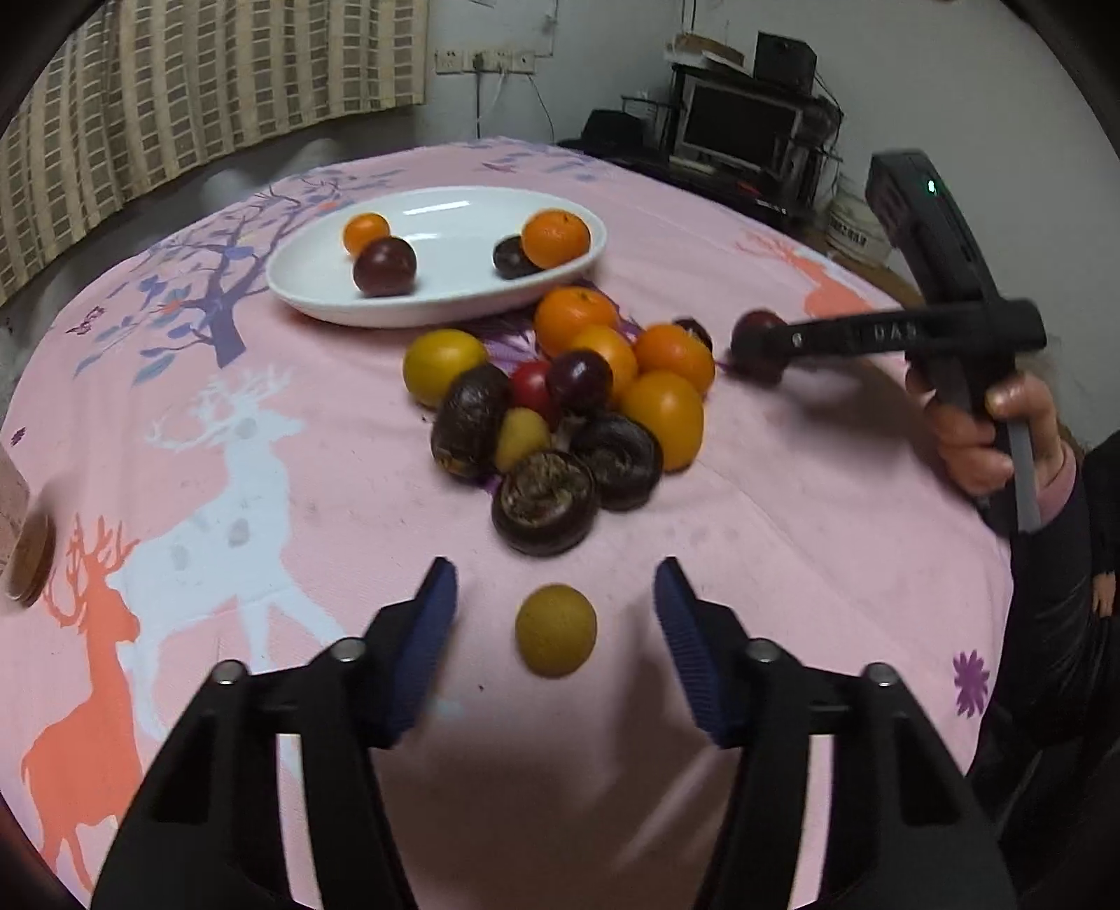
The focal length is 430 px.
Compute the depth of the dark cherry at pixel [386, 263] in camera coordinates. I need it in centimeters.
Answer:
23
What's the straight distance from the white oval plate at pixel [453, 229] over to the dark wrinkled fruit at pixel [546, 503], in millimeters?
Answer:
314
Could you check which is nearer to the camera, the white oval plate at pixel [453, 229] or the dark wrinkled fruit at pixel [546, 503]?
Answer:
dark wrinkled fruit
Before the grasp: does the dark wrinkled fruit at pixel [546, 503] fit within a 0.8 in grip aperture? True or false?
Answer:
false
